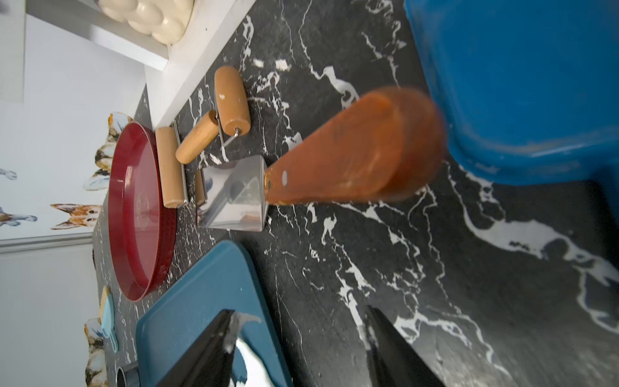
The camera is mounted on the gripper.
Does the wooden roller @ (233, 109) span less than 0.06 m in width? Answer in JSON. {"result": true}
What displacement of the scratched blue plastic tray @ (220, 284), in camera-frame left/right, up/down and forward/back, would make it coincide with the wooden roller @ (233, 109)? In m, please. No need to be exact. Use signs: + is right and down and forward. Answer in JSON. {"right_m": 0.03, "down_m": -0.17, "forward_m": -0.05}
